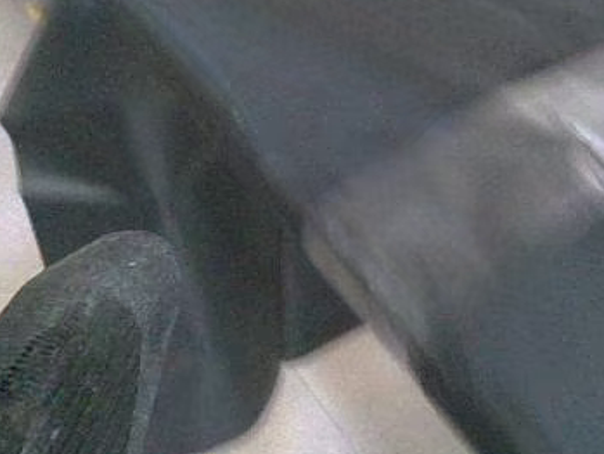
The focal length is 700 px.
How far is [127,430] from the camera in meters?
0.084

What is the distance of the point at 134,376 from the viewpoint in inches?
3.40

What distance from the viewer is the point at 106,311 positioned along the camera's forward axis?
80mm

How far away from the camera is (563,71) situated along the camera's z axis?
0.289m

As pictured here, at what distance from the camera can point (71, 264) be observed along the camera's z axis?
0.087 m

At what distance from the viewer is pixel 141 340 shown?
0.288 ft
